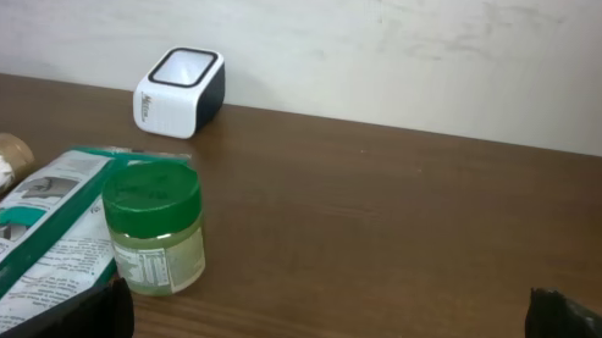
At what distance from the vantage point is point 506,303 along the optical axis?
0.319 m

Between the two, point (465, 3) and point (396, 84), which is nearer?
point (465, 3)

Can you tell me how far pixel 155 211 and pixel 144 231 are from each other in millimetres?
16

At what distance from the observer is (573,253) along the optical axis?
0.378m

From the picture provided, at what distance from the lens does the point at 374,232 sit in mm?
389

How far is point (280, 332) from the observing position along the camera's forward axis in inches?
11.22

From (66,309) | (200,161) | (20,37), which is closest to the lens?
(66,309)

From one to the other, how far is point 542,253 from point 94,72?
27.16 inches

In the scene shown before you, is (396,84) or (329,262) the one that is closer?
(329,262)

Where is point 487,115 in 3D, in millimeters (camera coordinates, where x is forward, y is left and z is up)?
(577, -280, 80)

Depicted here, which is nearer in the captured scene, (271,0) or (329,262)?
(329,262)

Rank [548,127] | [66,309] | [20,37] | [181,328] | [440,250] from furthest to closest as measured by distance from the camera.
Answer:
[20,37], [548,127], [440,250], [181,328], [66,309]

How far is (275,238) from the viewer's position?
0.371 meters

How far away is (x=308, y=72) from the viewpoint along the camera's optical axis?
1.961 feet

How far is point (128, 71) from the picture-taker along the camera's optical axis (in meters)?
0.652

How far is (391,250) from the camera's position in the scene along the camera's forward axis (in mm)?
367

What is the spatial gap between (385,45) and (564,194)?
0.304 m

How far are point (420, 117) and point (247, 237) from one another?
0.355 metres

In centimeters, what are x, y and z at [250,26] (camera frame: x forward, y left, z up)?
(57.9, 7.2, 20.9)

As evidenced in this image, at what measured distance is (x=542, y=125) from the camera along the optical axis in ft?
1.858

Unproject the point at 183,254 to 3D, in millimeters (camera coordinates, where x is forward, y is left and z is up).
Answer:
(289, 83, -61)

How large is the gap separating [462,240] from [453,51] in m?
0.288

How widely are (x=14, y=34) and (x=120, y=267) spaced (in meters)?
0.576
